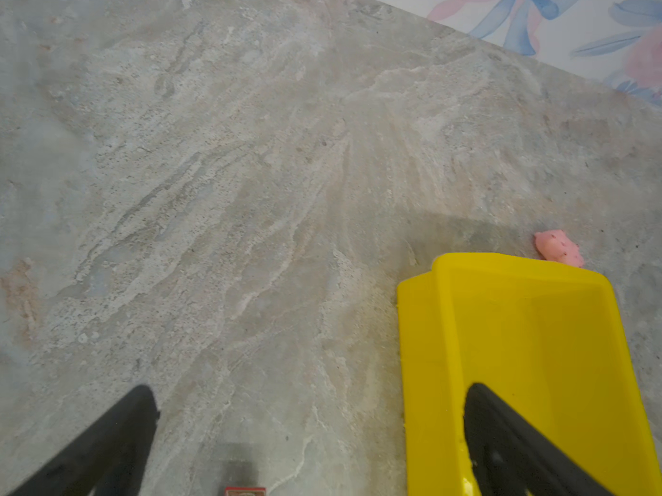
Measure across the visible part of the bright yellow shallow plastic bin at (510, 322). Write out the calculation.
Physical size ≈ 18.2 cm
Opposite edges: (402, 374), (634, 374)
Size in the image = 634 - 402 = 232 px
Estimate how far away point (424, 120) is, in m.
0.382
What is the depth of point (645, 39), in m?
0.464
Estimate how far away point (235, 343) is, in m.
0.250
